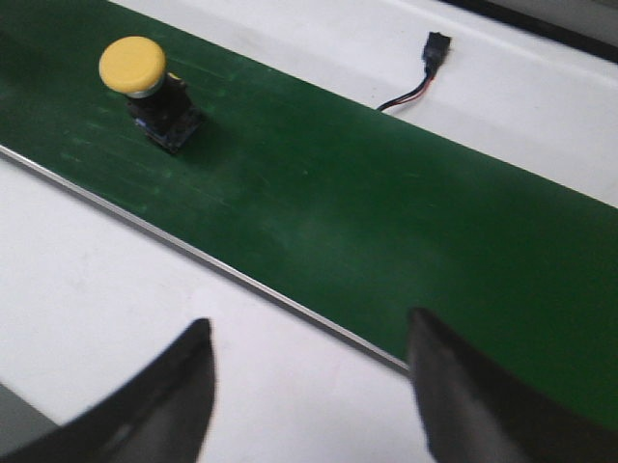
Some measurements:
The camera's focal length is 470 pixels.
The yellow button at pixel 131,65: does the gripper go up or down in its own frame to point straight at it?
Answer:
For pointing at the yellow button at pixel 131,65, the required vertical shift in the end effector's frame is up.
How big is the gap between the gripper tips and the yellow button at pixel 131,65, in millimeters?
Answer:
The yellow button at pixel 131,65 sits 202 mm from the gripper's fingertips.
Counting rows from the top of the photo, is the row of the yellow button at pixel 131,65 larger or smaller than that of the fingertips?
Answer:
The row number is smaller for the yellow button at pixel 131,65.
